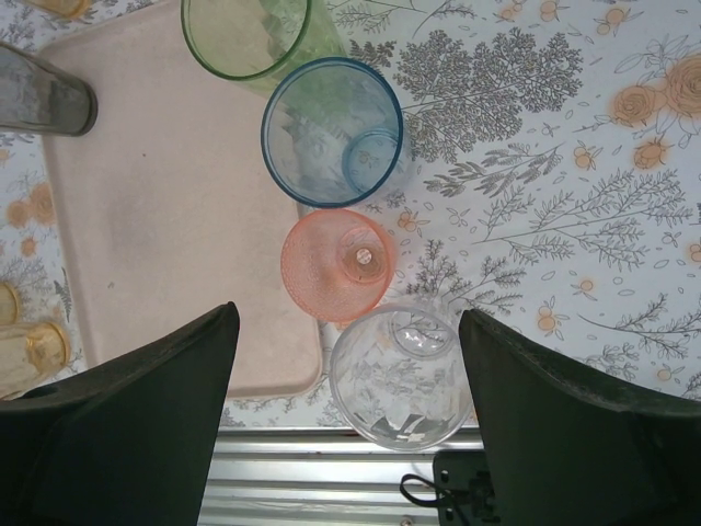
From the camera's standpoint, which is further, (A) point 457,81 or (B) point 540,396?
(A) point 457,81

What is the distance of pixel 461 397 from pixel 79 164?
443mm

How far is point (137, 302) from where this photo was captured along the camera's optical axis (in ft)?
1.46

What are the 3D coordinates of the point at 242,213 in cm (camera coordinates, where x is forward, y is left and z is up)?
(40.6, 10.4, 4.5)

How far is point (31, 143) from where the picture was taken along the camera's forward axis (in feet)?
1.53

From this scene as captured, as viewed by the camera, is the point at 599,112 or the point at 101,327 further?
the point at 101,327

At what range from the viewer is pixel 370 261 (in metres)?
0.38

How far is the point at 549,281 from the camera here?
1.136ft

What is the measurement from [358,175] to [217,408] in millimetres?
279

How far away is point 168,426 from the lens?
0.09 metres

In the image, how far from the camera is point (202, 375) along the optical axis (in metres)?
0.12

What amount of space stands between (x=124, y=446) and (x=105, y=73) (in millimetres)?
468

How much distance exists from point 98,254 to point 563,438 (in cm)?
48.7

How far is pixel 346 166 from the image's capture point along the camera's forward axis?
0.38 m

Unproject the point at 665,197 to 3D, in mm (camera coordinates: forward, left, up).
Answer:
(321, -235, 48)

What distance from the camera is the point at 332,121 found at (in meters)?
0.32

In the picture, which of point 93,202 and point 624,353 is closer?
point 624,353

